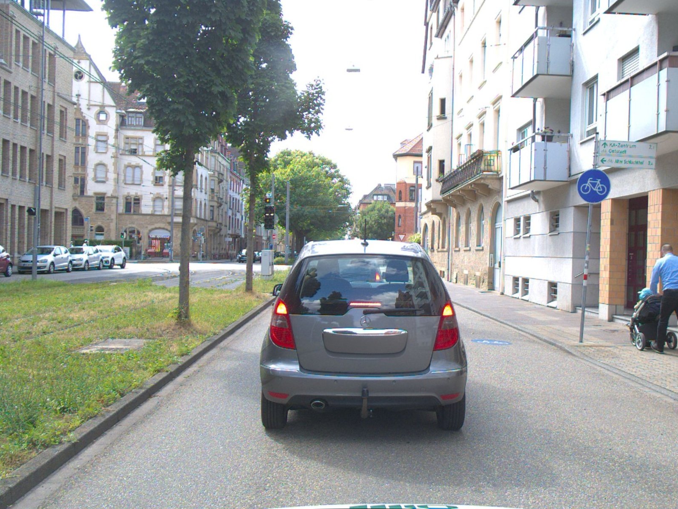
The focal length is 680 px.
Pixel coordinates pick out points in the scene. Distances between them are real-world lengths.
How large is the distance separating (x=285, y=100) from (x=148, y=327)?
943cm

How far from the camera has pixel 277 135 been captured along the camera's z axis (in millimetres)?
20845

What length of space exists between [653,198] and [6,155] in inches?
1498

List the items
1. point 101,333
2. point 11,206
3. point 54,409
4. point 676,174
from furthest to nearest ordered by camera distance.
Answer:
point 11,206
point 676,174
point 101,333
point 54,409

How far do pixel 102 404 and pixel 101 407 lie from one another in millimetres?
162

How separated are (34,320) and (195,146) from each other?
4.82 meters

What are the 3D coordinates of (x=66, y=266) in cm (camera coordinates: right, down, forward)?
(-1493, 61, 3816)

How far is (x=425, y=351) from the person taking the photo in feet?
17.8

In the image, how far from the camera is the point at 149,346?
9509 mm

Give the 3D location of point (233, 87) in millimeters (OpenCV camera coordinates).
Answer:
(-1933, -2916, 12582)

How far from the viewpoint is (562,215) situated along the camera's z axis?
64.9ft

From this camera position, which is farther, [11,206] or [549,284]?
[11,206]

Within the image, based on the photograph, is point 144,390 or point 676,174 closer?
point 144,390

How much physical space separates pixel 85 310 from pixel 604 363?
11.2 metres

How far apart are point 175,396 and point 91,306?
10.4 m

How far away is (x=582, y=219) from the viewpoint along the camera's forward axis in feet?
61.5

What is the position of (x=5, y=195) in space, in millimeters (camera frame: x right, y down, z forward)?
(-19418, -3270, 40662)

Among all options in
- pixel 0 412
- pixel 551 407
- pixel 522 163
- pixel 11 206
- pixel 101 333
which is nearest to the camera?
pixel 0 412

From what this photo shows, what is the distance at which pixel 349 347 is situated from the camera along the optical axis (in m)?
5.49

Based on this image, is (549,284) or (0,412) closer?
(0,412)

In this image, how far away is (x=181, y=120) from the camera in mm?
11123

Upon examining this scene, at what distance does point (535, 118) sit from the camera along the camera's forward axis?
22450mm

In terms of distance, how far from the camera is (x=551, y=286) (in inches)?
823
